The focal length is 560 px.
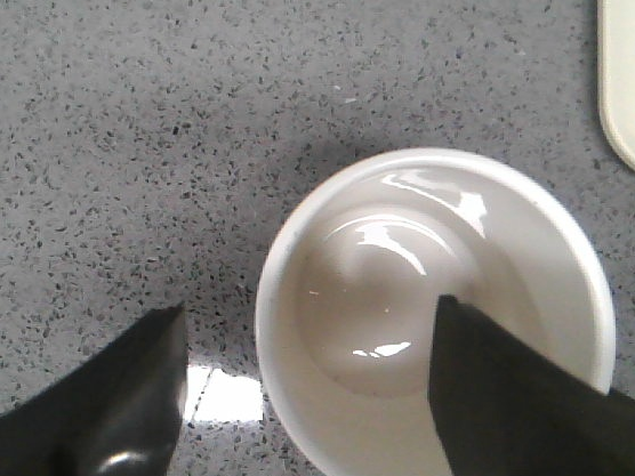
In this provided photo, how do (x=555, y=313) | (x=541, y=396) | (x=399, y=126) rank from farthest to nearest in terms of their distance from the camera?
(x=399, y=126) → (x=555, y=313) → (x=541, y=396)

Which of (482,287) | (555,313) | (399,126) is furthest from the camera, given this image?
(399,126)

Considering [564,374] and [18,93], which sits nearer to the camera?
[564,374]

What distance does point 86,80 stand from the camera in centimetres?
23.9

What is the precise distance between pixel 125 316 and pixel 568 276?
16.7 cm

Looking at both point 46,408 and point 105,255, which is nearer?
point 46,408

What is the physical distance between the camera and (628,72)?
24.6cm

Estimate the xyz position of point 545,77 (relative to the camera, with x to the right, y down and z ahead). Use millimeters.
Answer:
(100, -71, 247)

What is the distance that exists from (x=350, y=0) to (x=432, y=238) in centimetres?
11.1

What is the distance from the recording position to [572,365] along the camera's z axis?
16.2 centimetres

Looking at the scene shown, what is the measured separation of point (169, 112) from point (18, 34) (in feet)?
0.241

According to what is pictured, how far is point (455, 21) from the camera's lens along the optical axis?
247 millimetres

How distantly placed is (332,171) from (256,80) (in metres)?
0.052

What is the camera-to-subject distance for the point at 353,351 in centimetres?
23.4

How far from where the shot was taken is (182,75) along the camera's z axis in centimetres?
24.1

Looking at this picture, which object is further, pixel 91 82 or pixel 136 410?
pixel 91 82

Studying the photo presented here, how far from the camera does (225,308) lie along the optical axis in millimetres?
234

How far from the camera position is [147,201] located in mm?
236

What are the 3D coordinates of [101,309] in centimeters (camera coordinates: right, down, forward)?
(-8.9, 2.9, 23.2)

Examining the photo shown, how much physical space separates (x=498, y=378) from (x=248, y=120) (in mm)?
178

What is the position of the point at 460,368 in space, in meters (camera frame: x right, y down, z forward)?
(0.026, 0.023, 0.102)

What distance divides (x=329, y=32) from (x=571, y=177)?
0.123 m

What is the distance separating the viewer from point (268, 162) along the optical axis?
23.9cm
